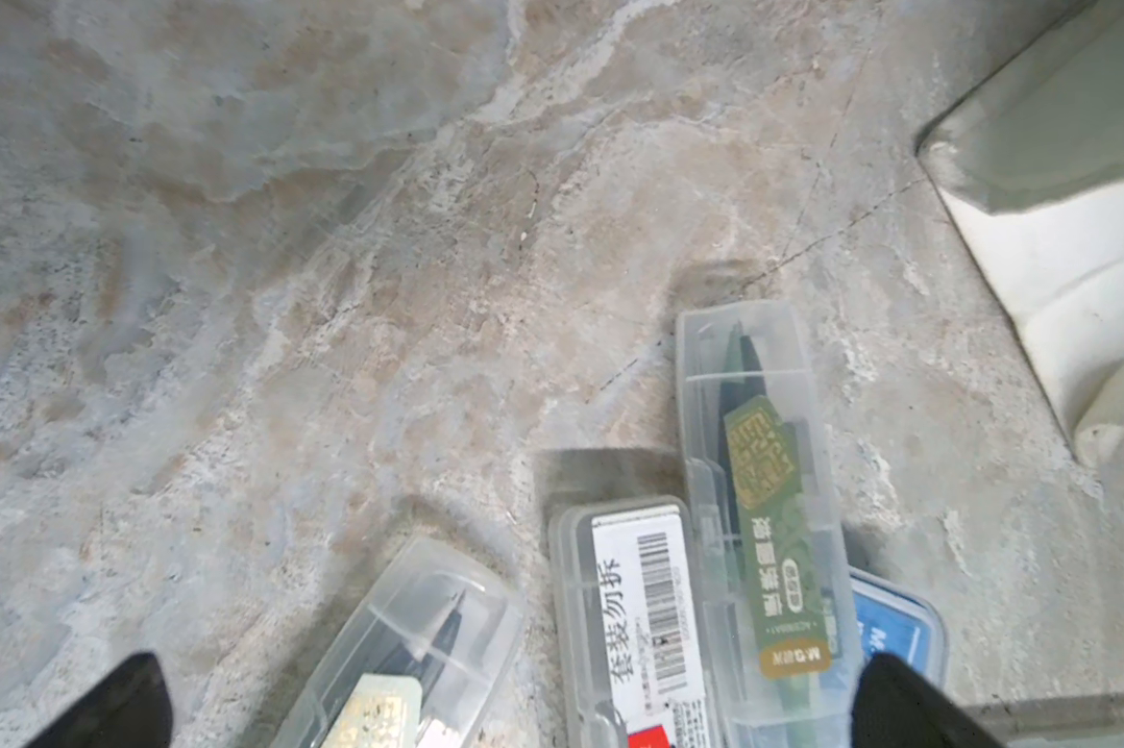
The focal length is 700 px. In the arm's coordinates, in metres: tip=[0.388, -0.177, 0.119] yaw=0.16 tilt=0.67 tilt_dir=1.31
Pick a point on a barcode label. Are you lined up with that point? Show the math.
Barcode label: pixel (652, 659)
Going straight down, the gripper lands at: (391, 519)
Error right in the image ≈ 0.071 m
Error up in the image ≈ -0.036 m
Image right, in the arm's axes = (cos(yaw), sin(yaw)) = (cos(0.16), sin(0.16)) = (0.987, 0.159)
Image up, in the arm's axes = (-sin(yaw), cos(yaw)) = (-0.159, 0.987)
Move = error right · image right + error up · image up = 0.071 · (0.987, 0.159) + (-0.036) · (-0.159, 0.987) = (0.076, -0.024) m
Target = tip + move = (0.388, -0.177) + (0.076, -0.024) = (0.464, -0.201) m
Distance to move = √(0.076² + (-0.024)²) = 0.080 m
Lined up (within 0.02 m)? 0.080 ≥ 0.02, so no
